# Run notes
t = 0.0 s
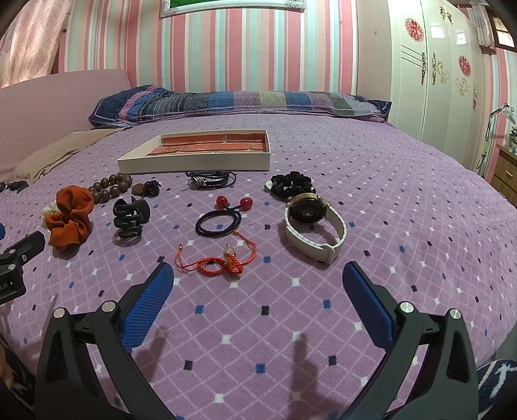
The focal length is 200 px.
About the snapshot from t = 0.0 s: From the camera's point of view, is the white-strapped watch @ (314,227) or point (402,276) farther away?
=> the white-strapped watch @ (314,227)
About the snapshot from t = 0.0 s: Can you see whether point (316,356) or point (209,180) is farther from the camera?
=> point (209,180)
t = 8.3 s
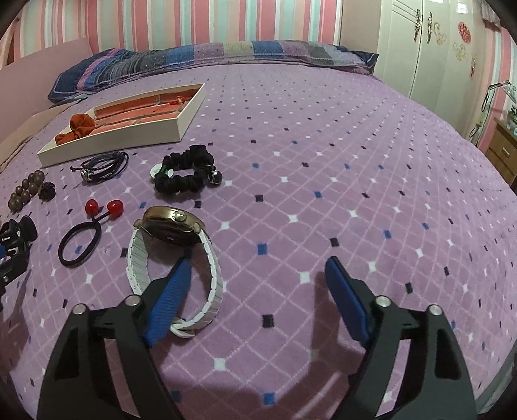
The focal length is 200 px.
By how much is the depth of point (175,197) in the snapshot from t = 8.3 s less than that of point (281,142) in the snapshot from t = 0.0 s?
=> 391 millimeters
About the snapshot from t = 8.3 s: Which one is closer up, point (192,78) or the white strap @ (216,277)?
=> the white strap @ (216,277)
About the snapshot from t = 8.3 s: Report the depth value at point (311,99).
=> roughly 415 millimeters
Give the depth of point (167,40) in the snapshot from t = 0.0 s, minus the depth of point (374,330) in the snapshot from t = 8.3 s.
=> 1238 millimeters
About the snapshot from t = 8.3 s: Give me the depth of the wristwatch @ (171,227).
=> roughly 115 millimeters
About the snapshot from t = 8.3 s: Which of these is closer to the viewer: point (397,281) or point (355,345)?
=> point (355,345)
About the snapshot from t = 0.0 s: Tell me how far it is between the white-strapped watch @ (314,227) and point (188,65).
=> roughly 1966 millimeters
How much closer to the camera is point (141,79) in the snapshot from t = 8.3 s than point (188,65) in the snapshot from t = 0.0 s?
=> 668 millimeters
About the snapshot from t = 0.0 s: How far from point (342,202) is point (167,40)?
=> roughly 2130 millimeters
